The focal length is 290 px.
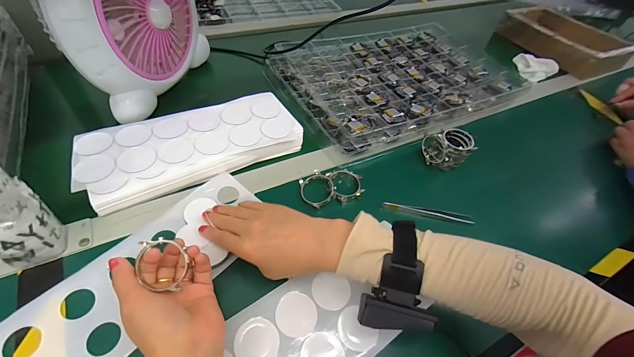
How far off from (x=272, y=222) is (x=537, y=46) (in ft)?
2.864

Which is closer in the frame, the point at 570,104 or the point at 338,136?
the point at 338,136

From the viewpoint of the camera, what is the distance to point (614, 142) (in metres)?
0.543

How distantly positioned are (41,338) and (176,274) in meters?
0.125

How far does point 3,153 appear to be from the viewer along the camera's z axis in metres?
0.345

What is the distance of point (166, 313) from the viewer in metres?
0.226

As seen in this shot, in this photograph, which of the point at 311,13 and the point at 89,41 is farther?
the point at 311,13

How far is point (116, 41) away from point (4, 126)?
6.92 inches

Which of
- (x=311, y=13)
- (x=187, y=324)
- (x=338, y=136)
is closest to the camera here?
(x=187, y=324)

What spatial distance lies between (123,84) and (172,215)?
0.687 ft

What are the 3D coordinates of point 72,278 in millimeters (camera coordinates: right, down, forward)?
(-252, 103, 301)

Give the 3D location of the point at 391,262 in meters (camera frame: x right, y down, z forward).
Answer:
(0.066, 0.074, 0.259)

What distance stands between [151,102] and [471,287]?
49.9 cm

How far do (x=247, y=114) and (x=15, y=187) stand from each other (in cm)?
26.5

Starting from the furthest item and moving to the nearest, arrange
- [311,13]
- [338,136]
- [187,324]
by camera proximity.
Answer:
[311,13]
[338,136]
[187,324]

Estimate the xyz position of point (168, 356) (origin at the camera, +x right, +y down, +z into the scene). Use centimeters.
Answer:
(-10.5, 12.6, 20.7)

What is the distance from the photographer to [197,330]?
0.227 metres

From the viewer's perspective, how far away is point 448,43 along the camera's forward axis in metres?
0.701

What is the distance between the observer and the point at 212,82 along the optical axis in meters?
0.611

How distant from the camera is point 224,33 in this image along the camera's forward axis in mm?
668

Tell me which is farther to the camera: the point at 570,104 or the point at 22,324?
the point at 570,104

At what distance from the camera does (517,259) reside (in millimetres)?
245

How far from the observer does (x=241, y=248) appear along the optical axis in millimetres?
297
